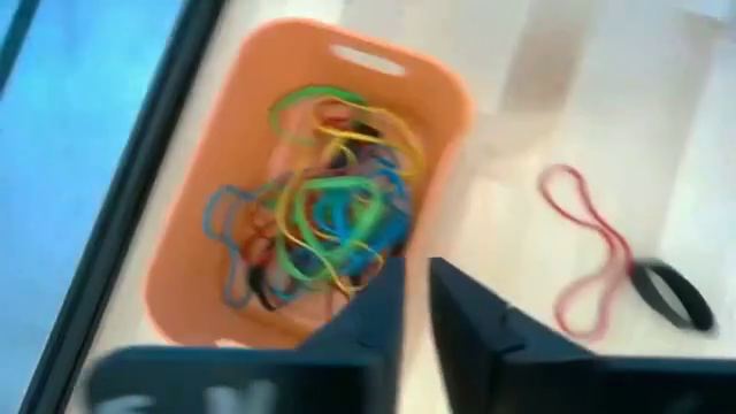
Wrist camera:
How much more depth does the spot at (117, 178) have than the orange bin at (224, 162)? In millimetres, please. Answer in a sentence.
The extra depth of the spot at (117, 178) over the orange bin at (224, 162) is 47mm.
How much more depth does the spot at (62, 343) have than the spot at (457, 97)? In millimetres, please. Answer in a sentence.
The extra depth of the spot at (62, 343) over the spot at (457, 97) is 65mm.
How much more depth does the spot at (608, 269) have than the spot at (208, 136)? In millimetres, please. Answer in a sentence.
The extra depth of the spot at (608, 269) over the spot at (208, 136) is 47mm.
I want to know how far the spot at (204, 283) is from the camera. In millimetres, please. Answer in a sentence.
The depth of the spot at (204, 283) is 250mm.
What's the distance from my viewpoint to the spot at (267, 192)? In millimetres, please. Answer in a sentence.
The scene depth at the spot at (267, 192) is 276mm.
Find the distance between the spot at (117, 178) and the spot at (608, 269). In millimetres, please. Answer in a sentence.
The spot at (117, 178) and the spot at (608, 269) are 377mm apart.
